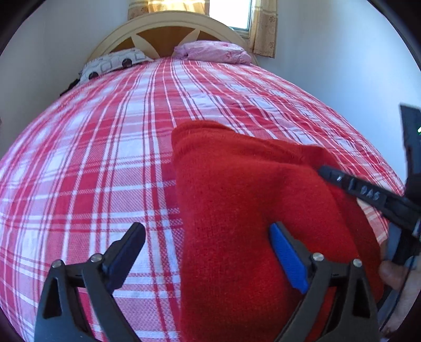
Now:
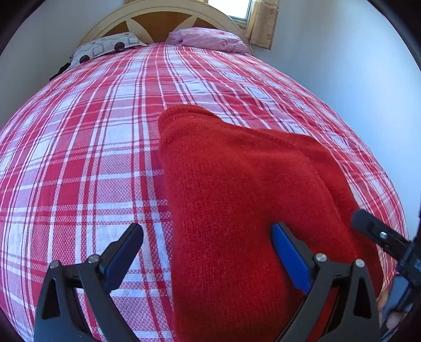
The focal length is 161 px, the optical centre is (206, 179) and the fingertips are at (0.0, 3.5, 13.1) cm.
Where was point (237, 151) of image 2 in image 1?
[246, 160]
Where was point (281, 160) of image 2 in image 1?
[288, 167]
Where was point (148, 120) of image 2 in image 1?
[158, 135]
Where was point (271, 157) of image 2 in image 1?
[279, 164]
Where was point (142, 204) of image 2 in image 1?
[153, 213]
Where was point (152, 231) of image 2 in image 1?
[162, 237]
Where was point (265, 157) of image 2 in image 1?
[274, 164]
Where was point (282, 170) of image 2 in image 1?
[289, 175]
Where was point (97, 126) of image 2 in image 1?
[110, 141]
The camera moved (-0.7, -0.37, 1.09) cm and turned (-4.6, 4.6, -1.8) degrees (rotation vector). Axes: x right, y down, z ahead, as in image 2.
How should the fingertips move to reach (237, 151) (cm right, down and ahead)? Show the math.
In image 1: (246, 160)
Lens distortion: small
Corrected for the turn = (246, 160) rotated by (4.6, -4.6, 1.8) degrees = (234, 148)
Parallax in x = 234 - 237 = -3 px, too small to triangulate
Depth by eye ~ 14.2 cm
Right of the camera = (x - centre x) * depth / focal length = (237 - 206) * 14.2 / 161 = 2.7 cm
Down from the camera = (y - centre y) * depth / focal length = (151 - 179) * 14.2 / 161 = -2.5 cm
From the fingertips = (right, down, depth) - fingertips = (2.7, -2.5, 14.2) - (0.0, 3.5, 13.1) = (2.7, -6.0, 1.1) cm
Is that point where the fingertips would close? no
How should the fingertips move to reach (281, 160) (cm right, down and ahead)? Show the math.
In image 1: (288, 167)
Lens distortion: small
Corrected for the turn = (288, 167) rotated by (4.6, -4.6, 1.8) degrees = (273, 157)
Parallax in x = 273 - 281 = -8 px, too small to triangulate
Depth by eye ~ 14.4 cm
Right of the camera ~ 7.3 cm
Down from the camera ~ -1.9 cm
From the fingertips = (right, down, depth) - fingertips = (7.3, -1.9, 14.4) - (0.0, 3.5, 13.1) = (7.3, -5.4, 1.3) cm
Is that point where the fingertips would close? no
